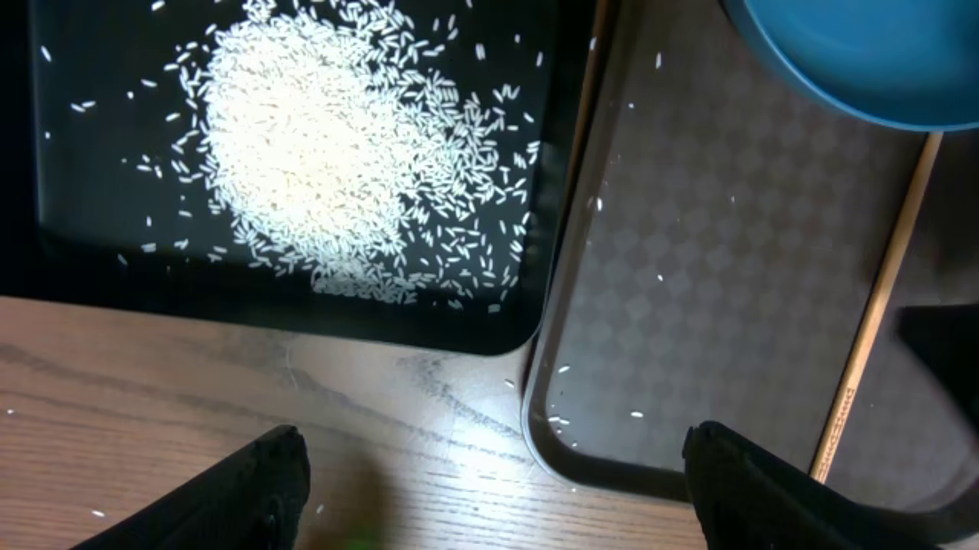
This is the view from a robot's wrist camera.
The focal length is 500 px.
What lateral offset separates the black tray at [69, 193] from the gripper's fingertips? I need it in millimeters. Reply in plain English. With respect to the gripper tips, the lateral displacement of the black tray at [69, 193] is 214 mm left.
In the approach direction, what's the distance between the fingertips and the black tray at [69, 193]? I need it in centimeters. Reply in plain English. The fingertips would come level with the black tray at [69, 193] after a forward move of 17.1 cm.
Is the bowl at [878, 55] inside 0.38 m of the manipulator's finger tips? Yes.
